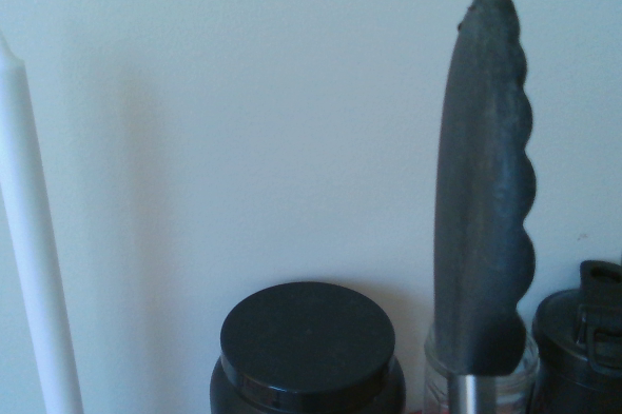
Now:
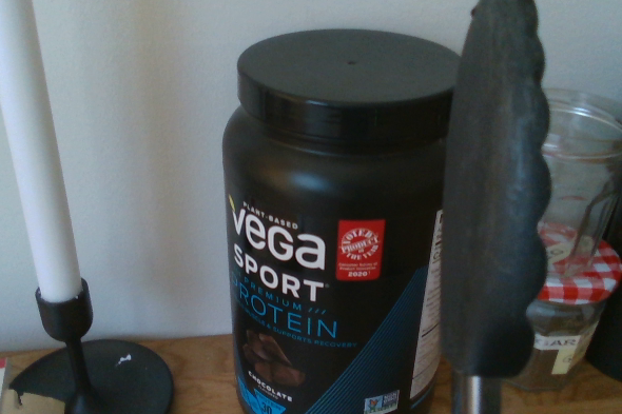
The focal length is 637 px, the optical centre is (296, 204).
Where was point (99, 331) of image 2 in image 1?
out of view
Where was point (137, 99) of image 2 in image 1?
[143, 335]
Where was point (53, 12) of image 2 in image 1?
[78, 283]
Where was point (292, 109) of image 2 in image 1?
[261, 390]
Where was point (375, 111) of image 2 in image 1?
[322, 394]
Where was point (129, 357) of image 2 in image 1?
out of view
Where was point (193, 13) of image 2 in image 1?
[187, 274]
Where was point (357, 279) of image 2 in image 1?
out of view
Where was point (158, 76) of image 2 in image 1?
[159, 318]
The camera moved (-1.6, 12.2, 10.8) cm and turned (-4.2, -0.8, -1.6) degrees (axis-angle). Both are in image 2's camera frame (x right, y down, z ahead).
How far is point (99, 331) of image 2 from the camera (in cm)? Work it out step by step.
In image 1: out of view, so can't triangulate
Depth ≈ 47.0 cm
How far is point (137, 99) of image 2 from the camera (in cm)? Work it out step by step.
In image 1: (143, 335)
Lens distortion: small
Corrected for the turn = (143, 335) rotated by (4.2, 0.8, 1.6) degrees = (151, 283)
Shift in y = 283 - 99 = 184 px
Pixels from centre = 283 - 204 = 79 px
Depth = (focal length * move down - pixels from centre * move ahead) / shift = (637 * 12.2 - 79 * 10.8) / 184 = (7771.4 - 853.2) / 184 = 6918.2 / 184 = 37.6 cm
